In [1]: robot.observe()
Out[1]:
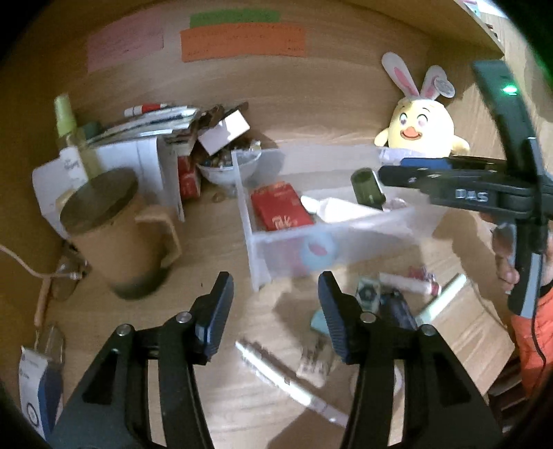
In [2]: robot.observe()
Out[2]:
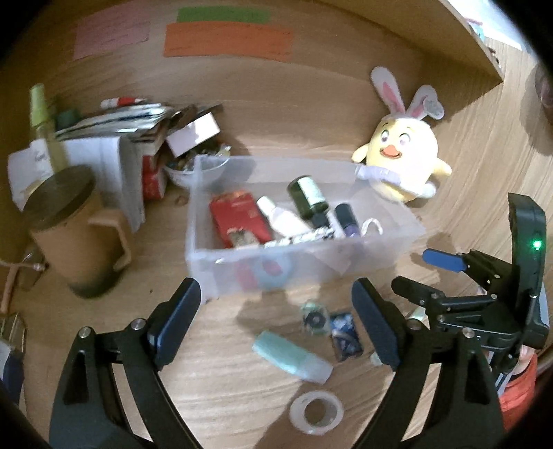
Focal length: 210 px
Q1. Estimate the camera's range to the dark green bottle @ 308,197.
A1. 273 millimeters

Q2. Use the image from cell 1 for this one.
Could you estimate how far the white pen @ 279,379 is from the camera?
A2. 140 millimeters

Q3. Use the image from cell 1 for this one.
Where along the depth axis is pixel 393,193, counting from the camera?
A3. 315 millimeters

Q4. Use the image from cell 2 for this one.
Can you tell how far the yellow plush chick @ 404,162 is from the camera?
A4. 319 millimeters

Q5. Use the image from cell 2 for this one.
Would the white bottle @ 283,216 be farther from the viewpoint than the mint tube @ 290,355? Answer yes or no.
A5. yes

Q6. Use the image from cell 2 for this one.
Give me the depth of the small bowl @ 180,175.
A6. 268 millimeters

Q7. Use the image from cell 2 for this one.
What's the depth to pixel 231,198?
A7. 264 millimeters

